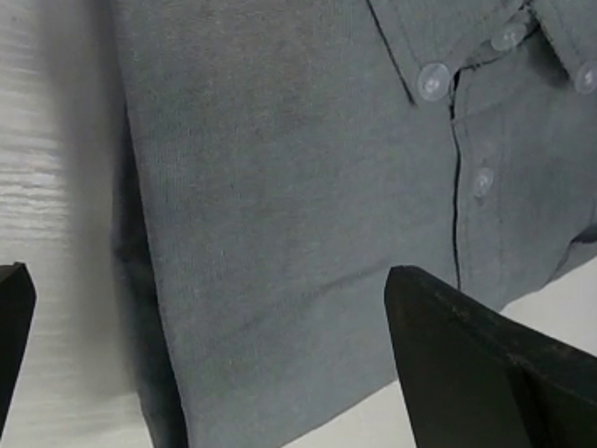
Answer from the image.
Please tell me whether the spot at column 532, row 143 or the spot at column 307, row 163 is farther from the camera.
spot at column 532, row 143
What's the depth of the spot at column 57, row 208 in this frame (inches)? No need to be exact.
7
So how far away from us is the spot at column 31, row 260 in this picture (inches)? No need to be exact.
7
The spot at column 31, row 356 is how far from the camera (inches)? No need to be exact.
8
